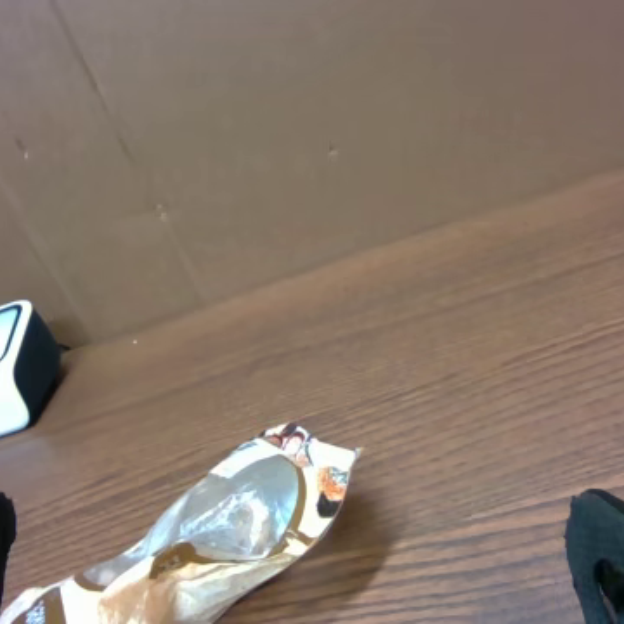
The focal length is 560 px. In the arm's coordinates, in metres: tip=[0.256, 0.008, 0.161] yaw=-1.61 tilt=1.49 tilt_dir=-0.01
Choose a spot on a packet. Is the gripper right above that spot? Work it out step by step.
Packet: pixel (253, 517)
Going straight down, the gripper lands: below the picture
Offset right in the picture ~ -0.071 m
Offset up in the picture ~ 0.121 m
Picture right, in the arm's axes = (cos(yaw), sin(yaw)) = (cos(-1.61), sin(-1.61)) = (-0.039, -0.999)
Picture up, in the arm's axes = (-sin(yaw), cos(yaw)) = (0.999, -0.039)
Move = offset right * picture right + offset up * picture up = -0.071 * (-0.039, -0.999) + 0.121 * (0.999, -0.039) = (0.124, 0.066) m
Goal = tip + move = (0.256, 0.008) + (0.124, 0.066) = (0.380, 0.074) m
Length of the move = sqrt(0.124**2 + 0.066**2) = 0.140 m
Lined up (within 0.02 m)? 0.140 >= 0.02, so no
